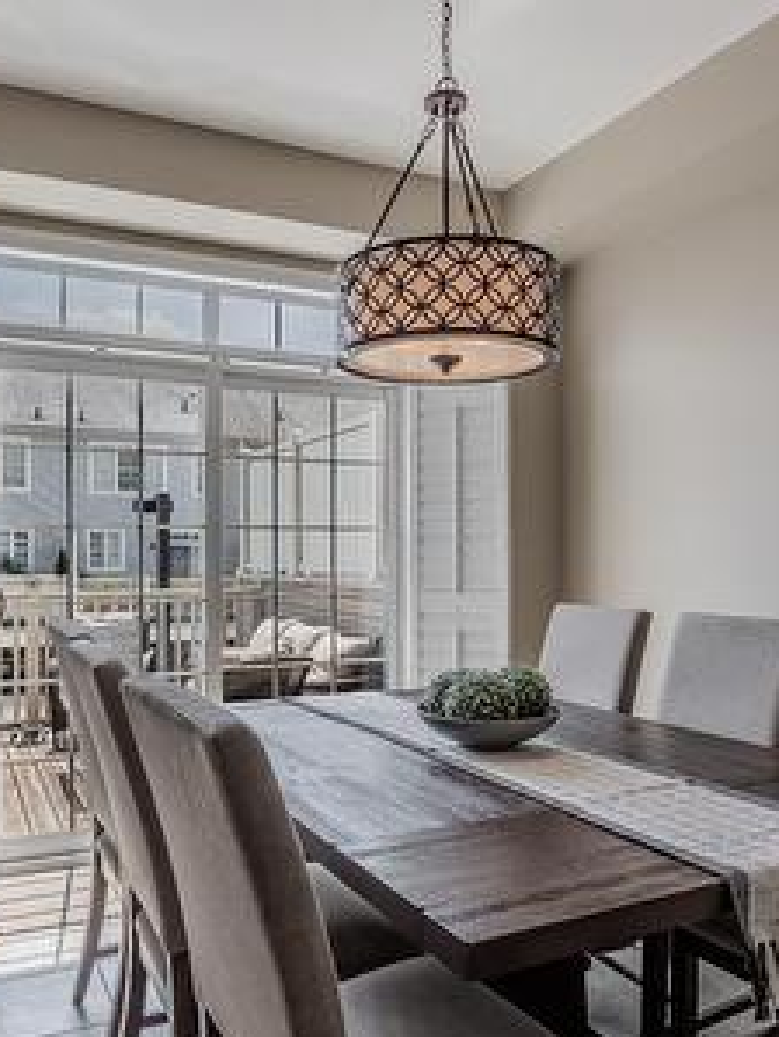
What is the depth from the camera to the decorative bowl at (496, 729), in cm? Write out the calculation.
Edge pixels: (419, 718), (558, 714)
Physical size parallel to the image plane ≈ 32.1 cm
Size in the image = √((558 − 419)² + (718 − 714)²) = 139 px
Focal length ≈ 890 px
Distance = focal length × physical size / size in the image = 890 × 32.1 / 139 = 205.5 cm
